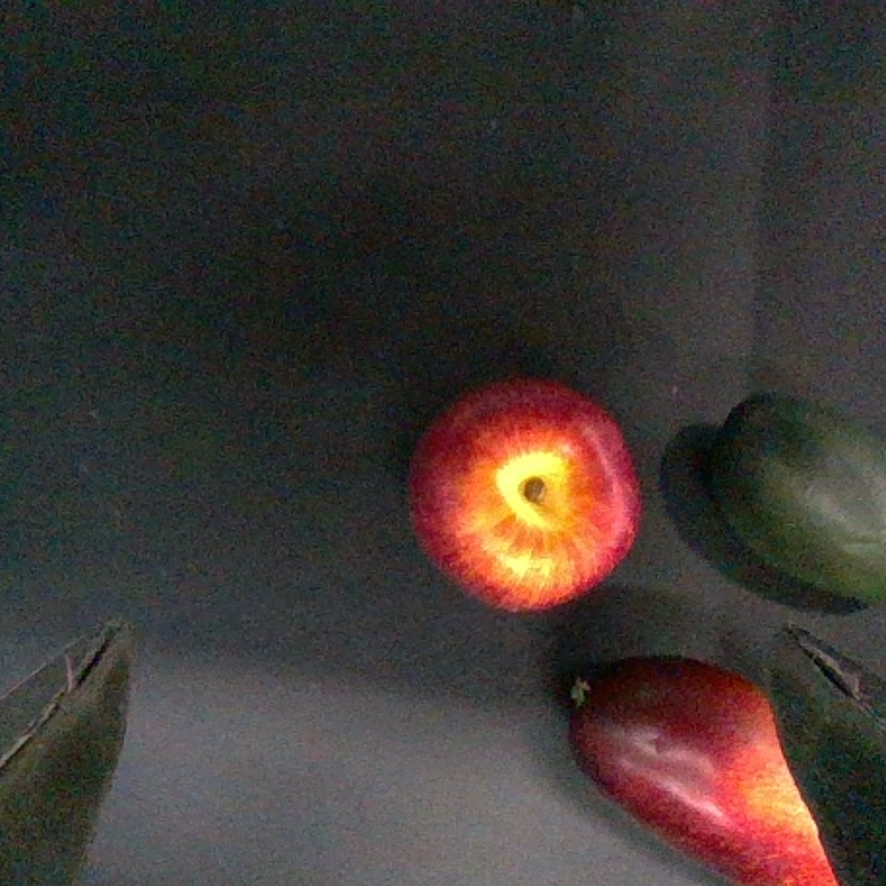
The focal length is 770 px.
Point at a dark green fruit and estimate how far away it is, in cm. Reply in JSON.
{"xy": [824, 497], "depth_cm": 27.7}
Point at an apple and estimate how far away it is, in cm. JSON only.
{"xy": [524, 495], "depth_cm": 25.7}
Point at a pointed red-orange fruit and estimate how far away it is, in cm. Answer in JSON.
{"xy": [695, 774], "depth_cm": 24.7}
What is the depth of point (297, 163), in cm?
33.7
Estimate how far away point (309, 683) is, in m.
0.295
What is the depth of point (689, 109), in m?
0.352
